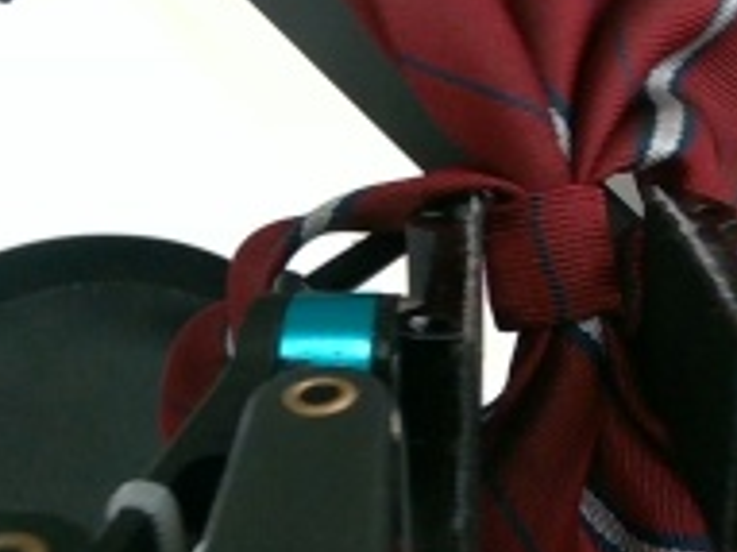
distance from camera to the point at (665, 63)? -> About 11.0 cm from the camera.
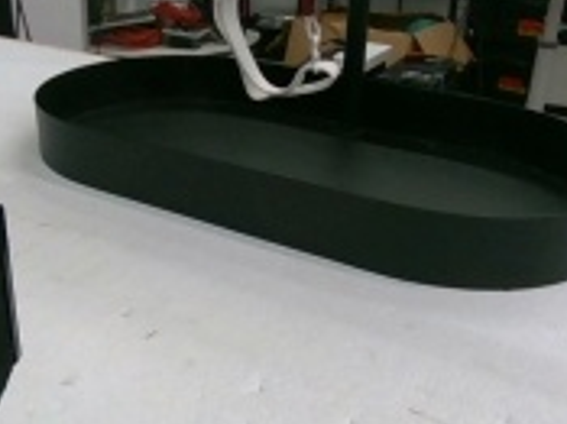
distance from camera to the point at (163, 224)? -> About 29.8 cm from the camera.
